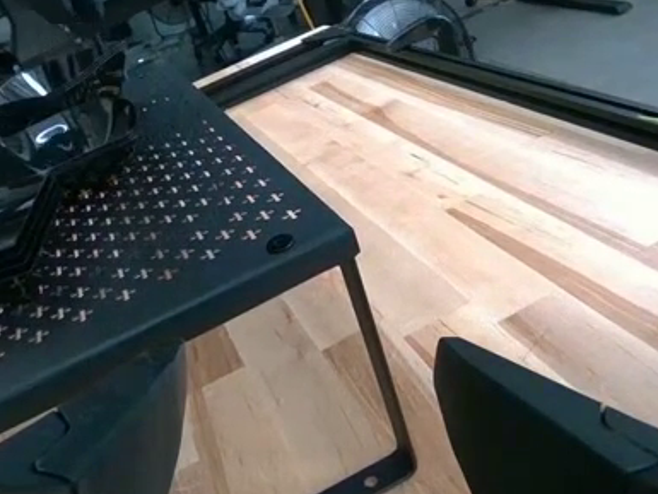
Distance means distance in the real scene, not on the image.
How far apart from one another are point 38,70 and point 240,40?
3.454m

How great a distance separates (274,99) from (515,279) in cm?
45.7

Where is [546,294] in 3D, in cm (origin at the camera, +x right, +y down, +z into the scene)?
(12.0, 2.7, 32.4)

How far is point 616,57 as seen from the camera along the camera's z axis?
2587 mm

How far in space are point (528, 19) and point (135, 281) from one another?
3537mm

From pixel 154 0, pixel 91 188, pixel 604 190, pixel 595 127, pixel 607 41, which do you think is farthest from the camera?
pixel 607 41

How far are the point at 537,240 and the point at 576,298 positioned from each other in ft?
0.186

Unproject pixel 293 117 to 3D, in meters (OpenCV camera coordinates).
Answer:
(-0.043, -0.149, 0.639)

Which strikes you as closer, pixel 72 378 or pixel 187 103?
pixel 72 378

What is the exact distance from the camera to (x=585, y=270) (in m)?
0.333

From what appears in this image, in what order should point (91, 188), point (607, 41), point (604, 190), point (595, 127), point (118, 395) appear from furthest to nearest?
point (607, 41), point (595, 127), point (604, 190), point (91, 188), point (118, 395)

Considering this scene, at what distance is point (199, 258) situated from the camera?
0.187m

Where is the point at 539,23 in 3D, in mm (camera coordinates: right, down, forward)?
(1136, -1224, 3197)

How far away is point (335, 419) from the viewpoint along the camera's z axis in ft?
0.934

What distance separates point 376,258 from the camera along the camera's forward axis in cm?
38.8

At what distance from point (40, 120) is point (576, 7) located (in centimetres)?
352.5

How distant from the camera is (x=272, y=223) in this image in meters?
0.194

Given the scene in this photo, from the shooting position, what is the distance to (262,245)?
0.185m

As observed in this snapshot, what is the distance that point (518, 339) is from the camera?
303mm

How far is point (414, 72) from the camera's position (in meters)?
0.651

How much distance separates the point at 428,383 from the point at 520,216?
0.500 feet

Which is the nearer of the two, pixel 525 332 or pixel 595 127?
pixel 525 332

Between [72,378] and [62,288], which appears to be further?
[62,288]
